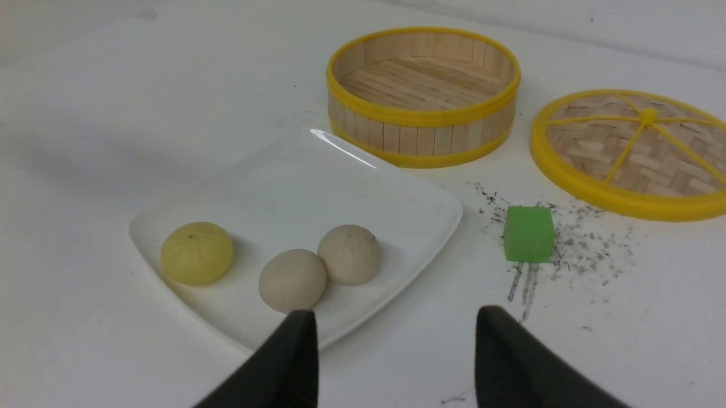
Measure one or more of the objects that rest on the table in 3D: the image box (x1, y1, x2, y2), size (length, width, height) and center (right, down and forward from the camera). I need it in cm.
1. green cube: [504, 206, 555, 263]; [3.8, 3.1, 3.3]; [14.0, 2.9, 43.8] cm

